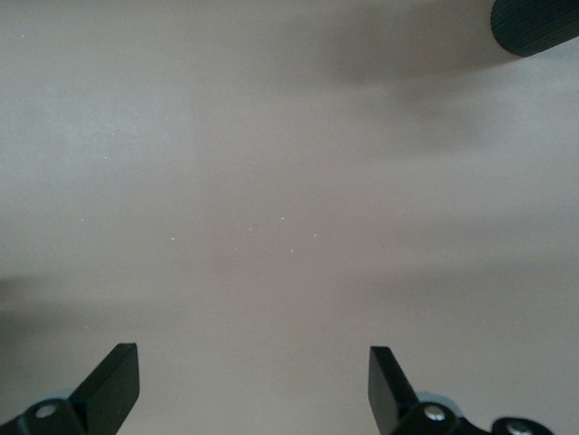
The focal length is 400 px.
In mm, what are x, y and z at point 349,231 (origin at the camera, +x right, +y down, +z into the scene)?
(81, 19, 538)

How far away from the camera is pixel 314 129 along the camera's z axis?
0.515 metres

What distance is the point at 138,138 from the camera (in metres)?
0.520

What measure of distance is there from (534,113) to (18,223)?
28.02 inches

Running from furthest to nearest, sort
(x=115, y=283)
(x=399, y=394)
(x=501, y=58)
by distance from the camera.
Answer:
1. (x=115, y=283)
2. (x=501, y=58)
3. (x=399, y=394)

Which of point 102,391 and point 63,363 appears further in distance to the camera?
point 63,363

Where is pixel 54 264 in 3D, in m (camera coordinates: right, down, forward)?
(-0.334, 0.066, 0.552)

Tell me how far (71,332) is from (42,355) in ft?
0.197

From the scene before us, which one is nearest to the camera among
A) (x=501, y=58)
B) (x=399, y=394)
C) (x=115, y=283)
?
(x=399, y=394)

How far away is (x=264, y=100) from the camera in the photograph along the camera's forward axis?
1.672 feet

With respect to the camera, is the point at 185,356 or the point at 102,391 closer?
the point at 102,391

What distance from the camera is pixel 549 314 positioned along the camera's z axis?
1.817 ft

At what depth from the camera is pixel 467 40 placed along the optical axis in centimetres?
49.2

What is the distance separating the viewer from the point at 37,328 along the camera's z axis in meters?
0.568

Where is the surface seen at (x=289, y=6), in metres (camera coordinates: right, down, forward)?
(0.000, -0.265, 0.489)

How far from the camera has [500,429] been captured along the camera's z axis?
0.098m

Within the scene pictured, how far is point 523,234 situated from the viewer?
0.535 meters

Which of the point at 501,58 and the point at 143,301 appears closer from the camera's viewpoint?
the point at 501,58

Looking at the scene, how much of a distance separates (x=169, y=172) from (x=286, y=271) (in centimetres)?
20.9

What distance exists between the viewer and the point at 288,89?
507 millimetres

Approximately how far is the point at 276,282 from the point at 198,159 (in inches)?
7.85

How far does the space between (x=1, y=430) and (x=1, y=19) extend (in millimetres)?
583

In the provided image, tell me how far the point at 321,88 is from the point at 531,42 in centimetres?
24.3
